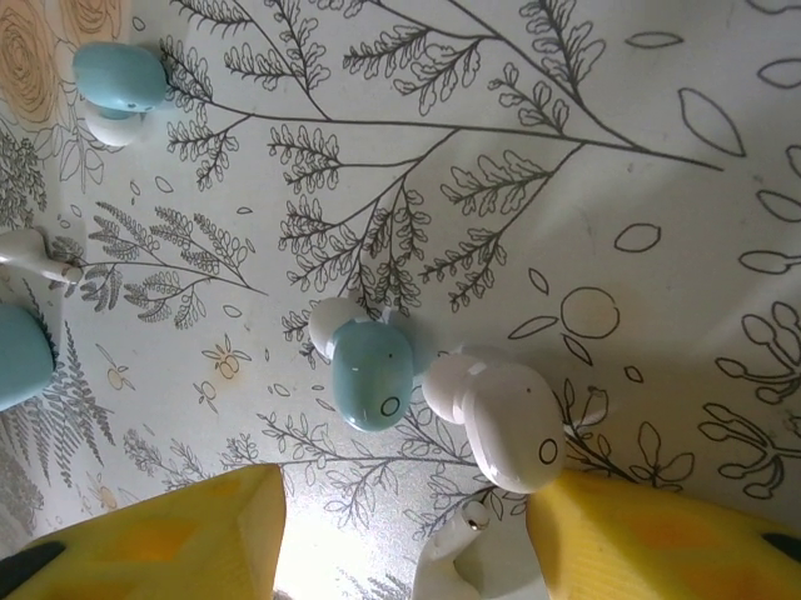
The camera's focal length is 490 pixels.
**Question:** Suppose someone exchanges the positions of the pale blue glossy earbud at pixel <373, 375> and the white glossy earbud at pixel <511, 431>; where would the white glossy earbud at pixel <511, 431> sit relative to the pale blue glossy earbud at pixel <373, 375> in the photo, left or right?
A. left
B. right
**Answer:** A.

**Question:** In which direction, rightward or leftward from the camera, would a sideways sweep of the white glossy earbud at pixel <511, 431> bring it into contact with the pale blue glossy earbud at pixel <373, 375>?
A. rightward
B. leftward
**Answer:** B.

